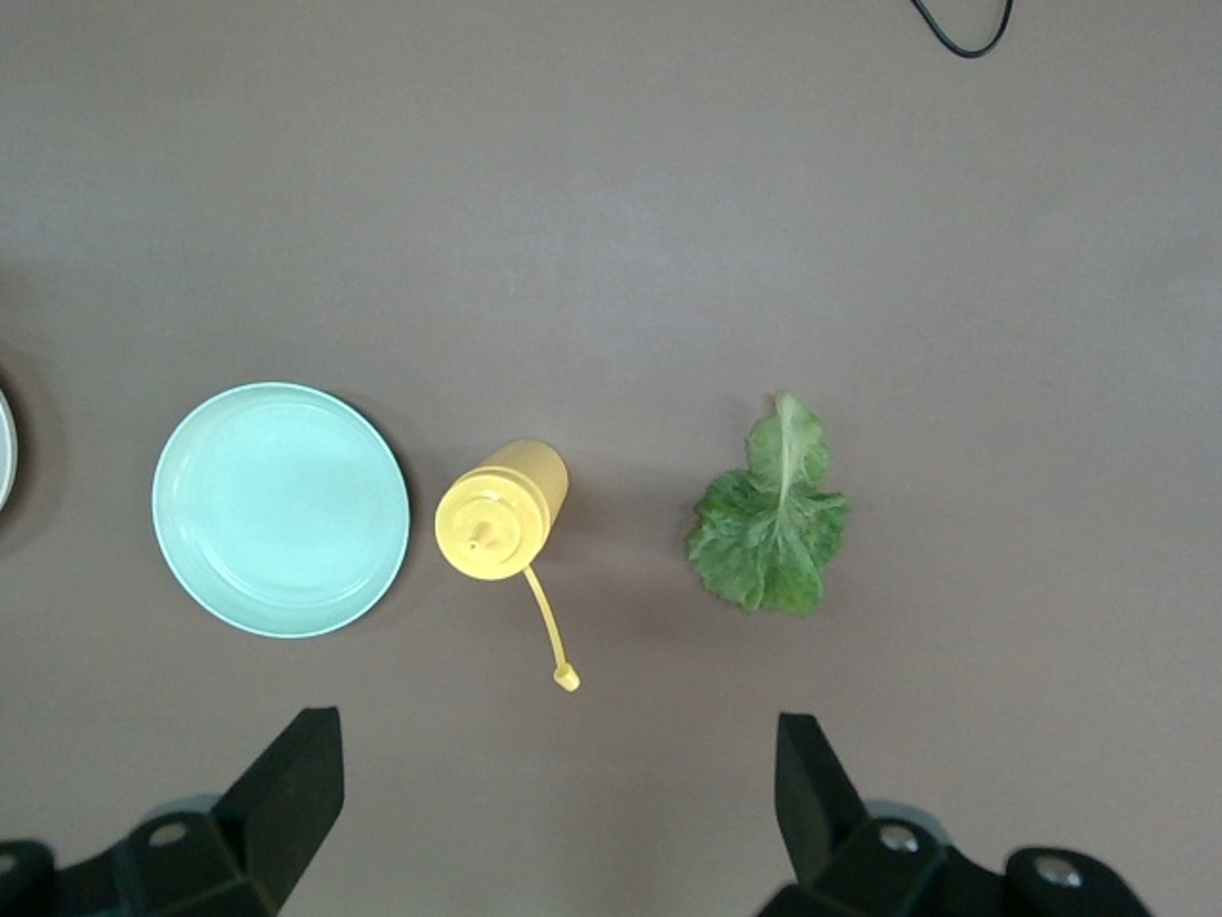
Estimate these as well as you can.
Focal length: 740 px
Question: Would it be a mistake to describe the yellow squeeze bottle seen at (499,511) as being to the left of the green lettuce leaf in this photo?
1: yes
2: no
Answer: 2

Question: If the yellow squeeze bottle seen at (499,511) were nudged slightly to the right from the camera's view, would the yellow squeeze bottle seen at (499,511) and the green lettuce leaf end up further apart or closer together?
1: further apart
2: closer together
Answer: 2

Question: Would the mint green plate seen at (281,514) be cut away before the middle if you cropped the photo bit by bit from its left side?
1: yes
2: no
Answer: 1

